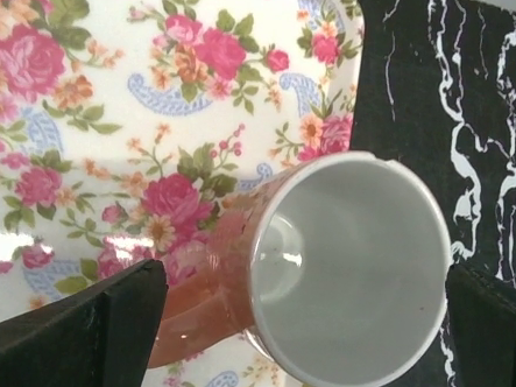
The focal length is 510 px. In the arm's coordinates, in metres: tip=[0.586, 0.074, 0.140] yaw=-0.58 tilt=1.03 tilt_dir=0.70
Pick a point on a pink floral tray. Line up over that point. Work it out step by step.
Pink floral tray: at (93, 72)
Spot straight below the gripper: (212, 266)
Error right in the picture ≈ -0.058 m
Error up in the picture ≈ 0.088 m
Picture right, in the arm's axes = (cos(yaw), sin(yaw)) = (cos(-0.58), sin(-0.58)) = (0.836, -0.548)
Picture up, in the arm's axes = (-sin(yaw), cos(yaw)) = (0.548, 0.836)
Move = error right * picture right + error up * picture up = -0.058 * (0.836, -0.548) + 0.088 * (0.548, 0.836) = (0.000, 0.105) m
New position = tip + move = (0.586, 0.074) + (0.000, 0.105) = (0.586, 0.179) m
Distance to move = sqrt(0.000^2 + 0.105^2) = 0.105 m
Lined up before moving (within 0.02 m)? 0.105 >= 0.02, so no
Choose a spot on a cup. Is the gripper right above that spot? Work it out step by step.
Cup: at (319, 276)
Spot straight below the gripper: (212, 266)
Error right in the picture ≈ 0.048 m
Error up in the picture ≈ -0.006 m
Picture right, in the arm's axes = (cos(yaw), sin(yaw)) = (cos(-0.58), sin(-0.58)) = (0.836, -0.548)
Picture up, in the arm's axes = (-sin(yaw), cos(yaw)) = (0.548, 0.836)
Move = error right * picture right + error up * picture up = 0.048 * (0.836, -0.548) + (-0.006) * (0.548, 0.836) = (0.037, -0.031) m
New position = tip + move = (0.586, 0.074) + (0.037, -0.031) = (0.623, 0.043) m
Distance to move = sqrt(0.037^2 + (-0.031)^2) = 0.048 m
Lined up (within 0.02 m)? 0.048 >= 0.02, so no
